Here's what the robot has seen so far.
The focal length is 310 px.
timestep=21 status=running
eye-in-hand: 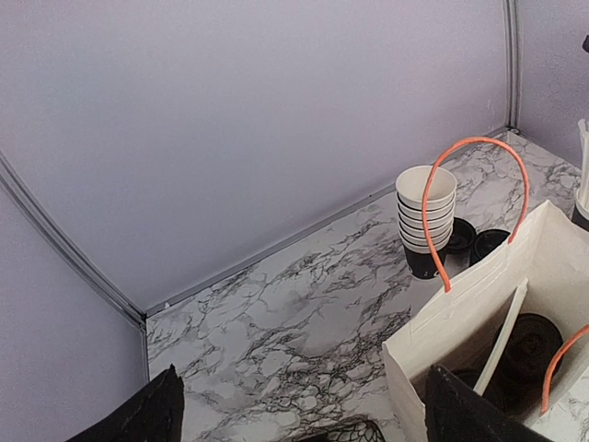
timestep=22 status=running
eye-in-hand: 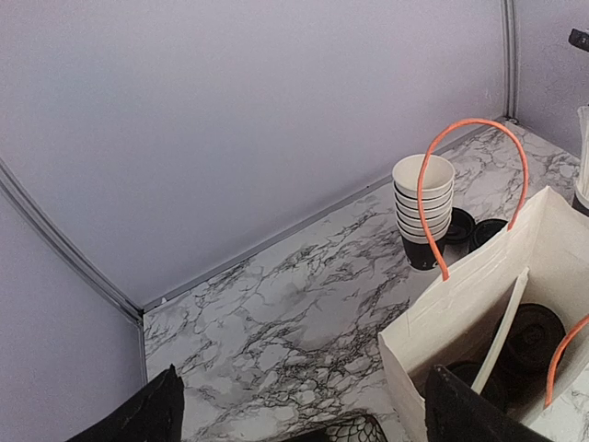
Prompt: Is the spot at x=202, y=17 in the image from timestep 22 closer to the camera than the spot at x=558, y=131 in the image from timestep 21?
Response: Yes.

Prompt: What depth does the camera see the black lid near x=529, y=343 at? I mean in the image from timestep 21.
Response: 10.2in.

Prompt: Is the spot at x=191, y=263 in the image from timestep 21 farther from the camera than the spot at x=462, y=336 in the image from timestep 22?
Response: Yes.

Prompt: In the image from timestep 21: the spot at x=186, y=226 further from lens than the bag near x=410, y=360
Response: Yes.

